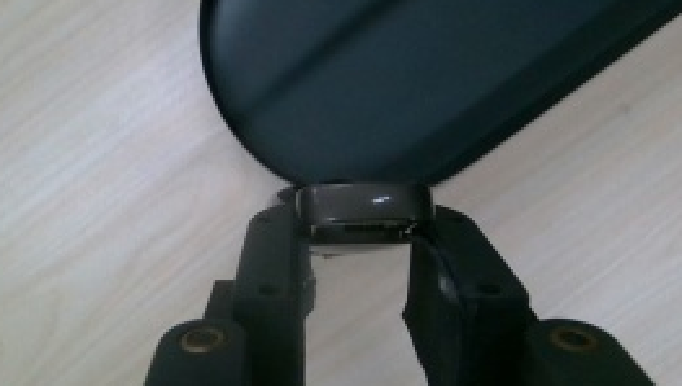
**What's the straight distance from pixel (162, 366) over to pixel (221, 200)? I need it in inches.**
8.7 in

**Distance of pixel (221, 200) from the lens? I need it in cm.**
28.2 cm

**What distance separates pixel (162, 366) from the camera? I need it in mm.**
65 mm

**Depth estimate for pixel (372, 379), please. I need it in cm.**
30.1 cm

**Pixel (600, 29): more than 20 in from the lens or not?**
no

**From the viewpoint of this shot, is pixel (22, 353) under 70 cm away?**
yes

